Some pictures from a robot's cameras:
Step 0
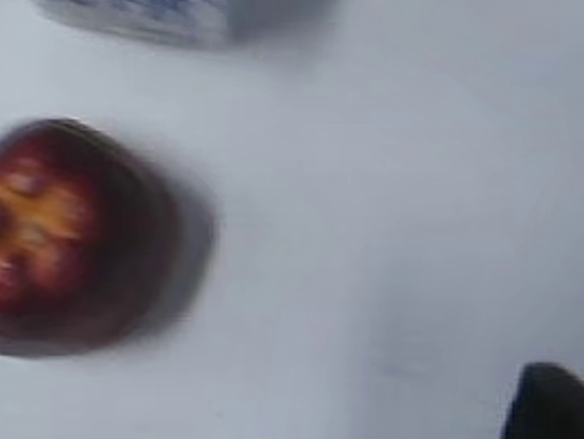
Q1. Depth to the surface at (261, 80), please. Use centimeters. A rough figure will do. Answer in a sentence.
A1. In this image, the depth of the surface at (261, 80) is roughly 34 centimeters.

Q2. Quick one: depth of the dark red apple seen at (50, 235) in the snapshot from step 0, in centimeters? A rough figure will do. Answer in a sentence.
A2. The picture puts the dark red apple seen at (50, 235) in the snapshot from step 0 at a depth of 27 centimeters.

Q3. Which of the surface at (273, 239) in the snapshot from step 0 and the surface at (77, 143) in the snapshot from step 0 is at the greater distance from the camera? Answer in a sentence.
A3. Between the surface at (273, 239) in the snapshot from step 0 and the surface at (77, 143) in the snapshot from step 0, the greater distance from the camera belongs to the surface at (273, 239) in the snapshot from step 0.

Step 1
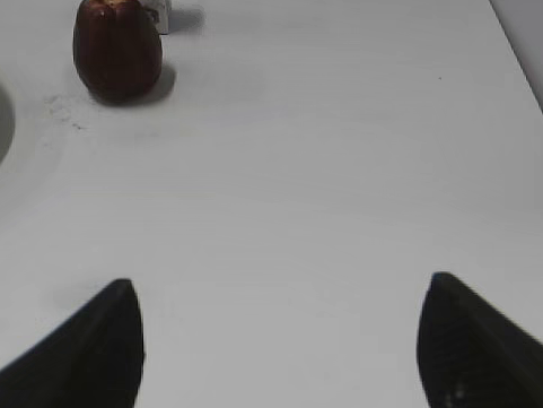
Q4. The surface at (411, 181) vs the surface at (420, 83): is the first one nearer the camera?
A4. yes

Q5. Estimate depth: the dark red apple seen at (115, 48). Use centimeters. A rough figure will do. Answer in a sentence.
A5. In this image, the depth of the dark red apple seen at (115, 48) is roughly 43 centimeters.

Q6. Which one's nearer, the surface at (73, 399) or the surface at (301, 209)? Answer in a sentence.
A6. In this photo, of the surface at (73, 399) and the surface at (301, 209), the one closer to the camera is the surface at (73, 399).

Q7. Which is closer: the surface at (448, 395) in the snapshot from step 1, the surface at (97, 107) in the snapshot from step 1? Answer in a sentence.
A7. Of the surface at (448, 395) in the snapshot from step 1 and the surface at (97, 107) in the snapshot from step 1, the one in front from the camera's view is the surface at (448, 395) in the snapshot from step 1.

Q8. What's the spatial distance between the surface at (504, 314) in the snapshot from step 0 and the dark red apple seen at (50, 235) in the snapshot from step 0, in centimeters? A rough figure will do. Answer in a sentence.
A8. The real-world distance between the surface at (504, 314) in the snapshot from step 0 and the dark red apple seen at (50, 235) in the snapshot from step 0 is approximately 15 centimeters.

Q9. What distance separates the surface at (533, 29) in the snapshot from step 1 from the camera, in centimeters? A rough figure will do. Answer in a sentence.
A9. The camera sees the surface at (533, 29) in the snapshot from step 1 at a depth of 52 centimeters.

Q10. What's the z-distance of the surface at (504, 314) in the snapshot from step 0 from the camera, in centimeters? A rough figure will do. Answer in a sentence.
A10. Looking through the camera, the surface at (504, 314) in the snapshot from step 0 is about 34 centimeters away.

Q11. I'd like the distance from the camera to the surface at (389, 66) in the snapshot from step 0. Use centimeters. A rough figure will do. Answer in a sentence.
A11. The surface at (389, 66) in the snapshot from step 0 lies at roughly 34 centimeters from the camera.

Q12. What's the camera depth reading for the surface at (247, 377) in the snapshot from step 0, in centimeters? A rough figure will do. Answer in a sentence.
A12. Seen from the camera, the surface at (247, 377) in the snapshot from step 0 lies at a depth of 34 centimeters.

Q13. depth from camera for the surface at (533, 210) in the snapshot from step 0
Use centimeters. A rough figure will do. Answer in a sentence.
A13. The depth of the surface at (533, 210) in the snapshot from step 0 is 34 centimeters.

